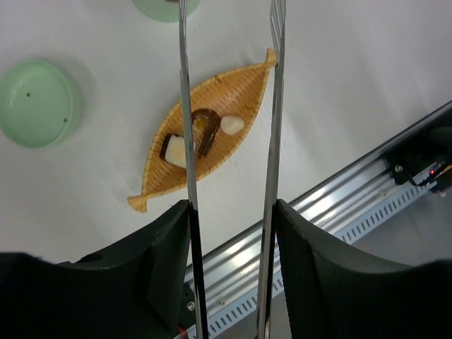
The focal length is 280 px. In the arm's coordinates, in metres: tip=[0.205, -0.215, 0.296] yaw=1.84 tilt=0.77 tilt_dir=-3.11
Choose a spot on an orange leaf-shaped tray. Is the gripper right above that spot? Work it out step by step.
Orange leaf-shaped tray: pixel (234, 92)
Spot straight below the gripper: (193, 161)
Offset right in the image ≈ 0.065 m
Offset up in the image ≈ 0.103 m
Image right, in the arm's axes = (cos(yaw), sin(yaw)) = (cos(1.84), sin(1.84)) = (-0.266, 0.964)
Image up, in the arm's axes = (-sin(yaw), cos(yaw)) = (-0.964, -0.266)
Move = offset right · image right + offset up · image up = 0.065 · (-0.266, 0.964) + 0.103 · (-0.964, -0.266) = (-0.117, 0.035) m
Goal = tip + move = (0.205, -0.215) + (-0.117, 0.035) = (0.088, -0.180) m
Distance to move = √((-0.117)² + 0.035²) = 0.122 m
Lined up (within 0.02 m)? 0.122 ≥ 0.02, so no
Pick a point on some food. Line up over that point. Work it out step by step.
Food: pixel (231, 123)
Spot straight below the gripper: (193, 161)
Offset right in the image ≈ 0.056 m
Offset up in the image ≈ 0.054 m
Image right, in the arm's axes = (cos(yaw), sin(yaw)) = (cos(1.84), sin(1.84)) = (-0.266, 0.964)
Image up, in the arm's axes = (-sin(yaw), cos(yaw)) = (-0.964, -0.266)
Move = offset right · image right + offset up · image up = 0.056 · (-0.266, 0.964) + 0.054 · (-0.964, -0.266) = (-0.067, 0.040) m
Goal = tip + move = (0.205, -0.215) + (-0.067, 0.040) = (0.138, -0.175) m
Distance to move = √((-0.067)² + 0.040²) = 0.078 m
Lined up before moving (within 0.02 m)? 0.078 ≥ 0.02, so no
